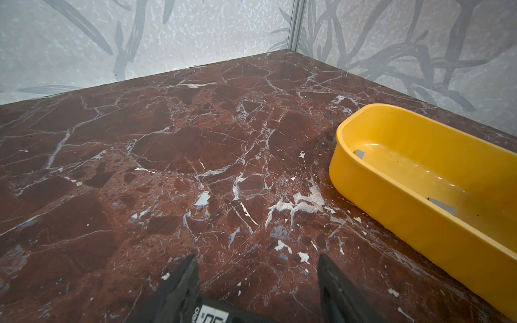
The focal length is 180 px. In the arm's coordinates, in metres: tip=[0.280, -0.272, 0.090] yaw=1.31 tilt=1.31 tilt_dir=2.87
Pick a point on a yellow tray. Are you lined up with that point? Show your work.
Yellow tray: at (422, 160)
Spot straight below the gripper: (250, 306)
Error right in the image ≈ 0.254 m
Error up in the image ≈ 0.163 m
Image right, in the arm's axes = (cos(yaw), sin(yaw)) = (cos(1.31), sin(1.31)) = (0.258, 0.966)
Image up, in the arm's axes = (-sin(yaw), cos(yaw)) = (-0.966, 0.258)
Move = error right * image right + error up * image up = 0.254 * (0.258, 0.966) + 0.163 * (-0.966, 0.258) = (-0.092, 0.287) m
Goal = tip + move = (0.280, -0.272) + (-0.092, 0.287) = (0.188, 0.015) m
Length of the move = sqrt((-0.092)^2 + 0.287^2) = 0.301 m
Lined up (within 0.02 m)? 0.301 >= 0.02, so no
